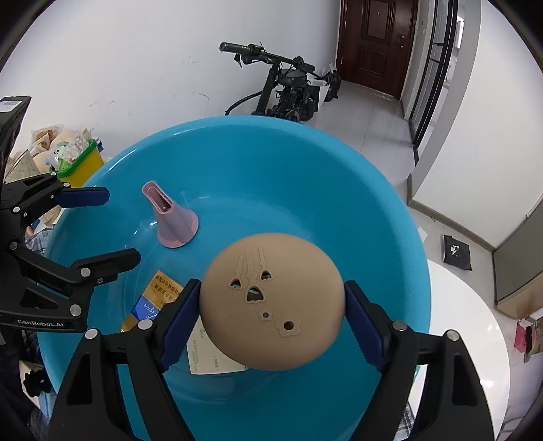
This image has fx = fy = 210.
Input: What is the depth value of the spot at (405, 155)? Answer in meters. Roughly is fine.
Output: 1.59 m
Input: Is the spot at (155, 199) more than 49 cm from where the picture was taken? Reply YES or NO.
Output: NO
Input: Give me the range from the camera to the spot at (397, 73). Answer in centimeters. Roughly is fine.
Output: 220 cm
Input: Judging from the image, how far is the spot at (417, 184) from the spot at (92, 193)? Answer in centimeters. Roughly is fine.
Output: 156 cm
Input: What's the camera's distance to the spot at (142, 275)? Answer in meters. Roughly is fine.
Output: 0.21 m
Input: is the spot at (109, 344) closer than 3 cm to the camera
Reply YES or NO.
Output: NO
